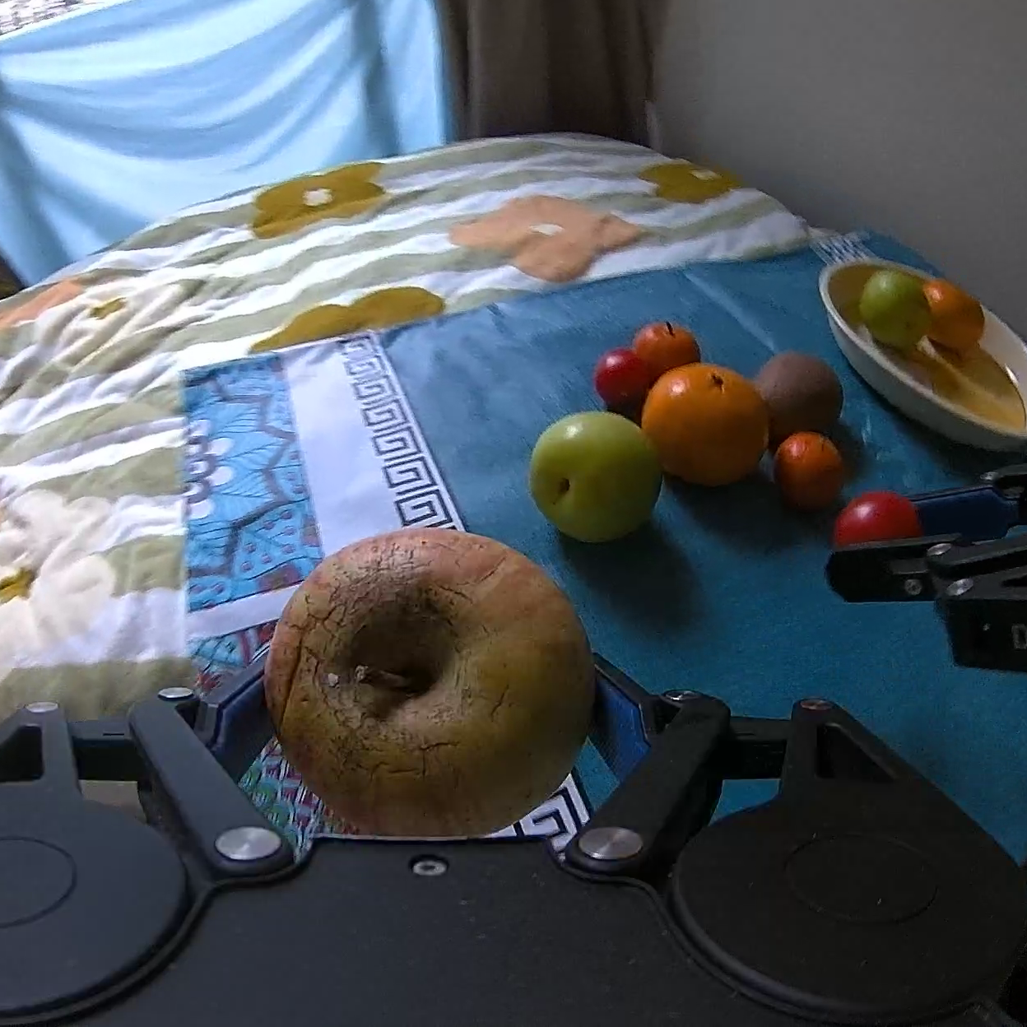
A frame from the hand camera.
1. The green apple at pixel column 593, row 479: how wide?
2.1 in.
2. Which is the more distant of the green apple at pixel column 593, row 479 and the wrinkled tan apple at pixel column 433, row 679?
The green apple.
